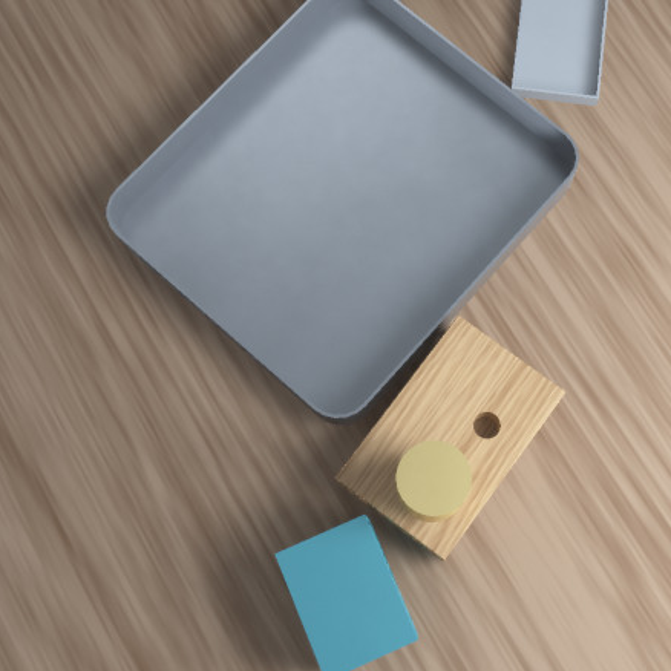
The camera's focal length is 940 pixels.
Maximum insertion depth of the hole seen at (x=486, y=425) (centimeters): 1.7 centimetres
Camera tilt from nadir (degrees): 15 deg
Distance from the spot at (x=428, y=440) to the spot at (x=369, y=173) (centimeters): 18.2 centimetres
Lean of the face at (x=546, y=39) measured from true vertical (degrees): 90 deg
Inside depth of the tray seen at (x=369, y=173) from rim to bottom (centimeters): 2.5 centimetres
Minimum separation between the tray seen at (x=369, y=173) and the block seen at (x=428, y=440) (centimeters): 0.6 centimetres
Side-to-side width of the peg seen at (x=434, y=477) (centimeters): 3.8 centimetres
